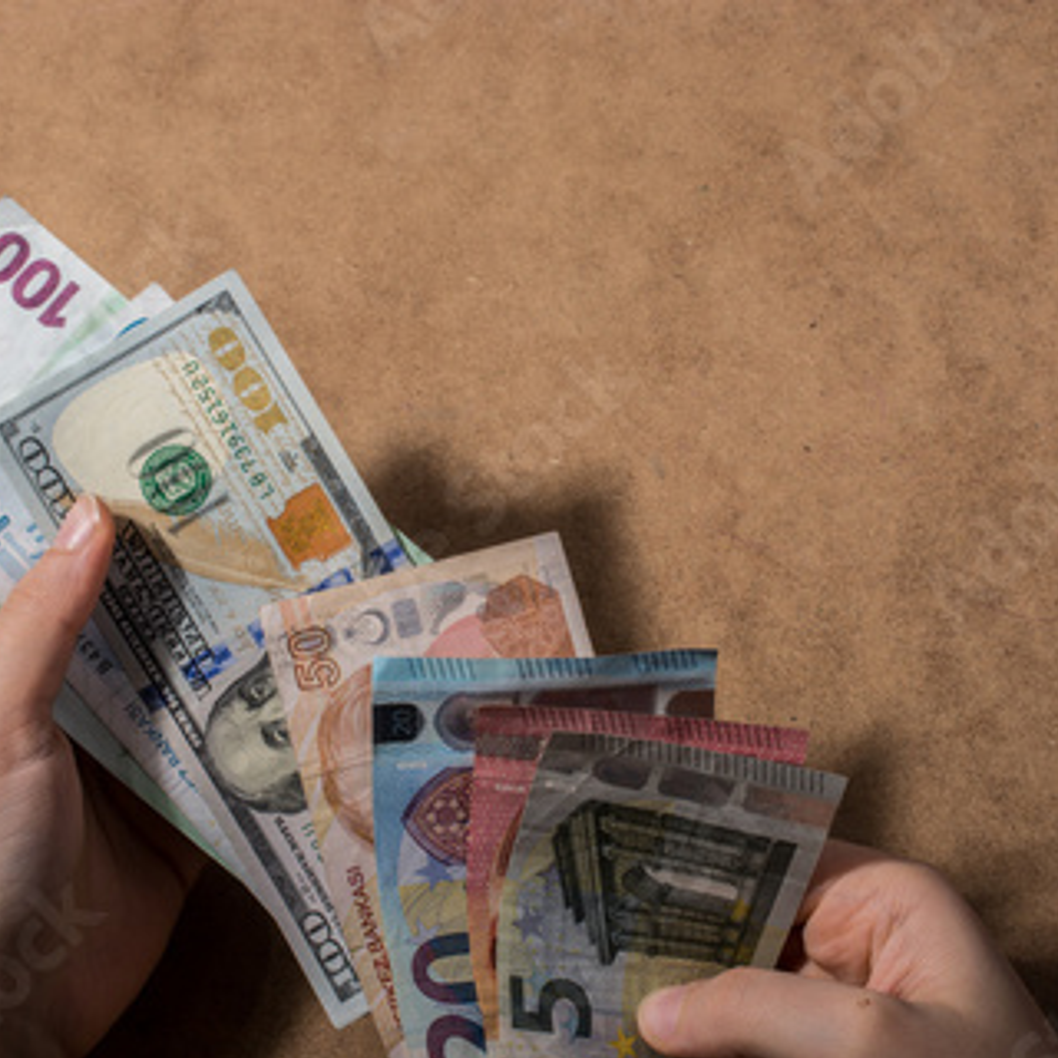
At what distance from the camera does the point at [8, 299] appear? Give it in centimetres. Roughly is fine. around 38 cm
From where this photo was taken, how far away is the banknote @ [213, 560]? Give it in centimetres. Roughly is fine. around 35 cm
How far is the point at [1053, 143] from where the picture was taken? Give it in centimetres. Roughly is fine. around 39 cm
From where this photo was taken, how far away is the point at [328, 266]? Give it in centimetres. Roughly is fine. around 39 cm
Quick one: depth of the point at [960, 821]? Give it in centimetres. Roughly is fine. around 37 cm
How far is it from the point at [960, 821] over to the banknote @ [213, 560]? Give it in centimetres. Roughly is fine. around 18 cm
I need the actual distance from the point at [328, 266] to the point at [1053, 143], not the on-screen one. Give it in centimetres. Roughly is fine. around 18 cm
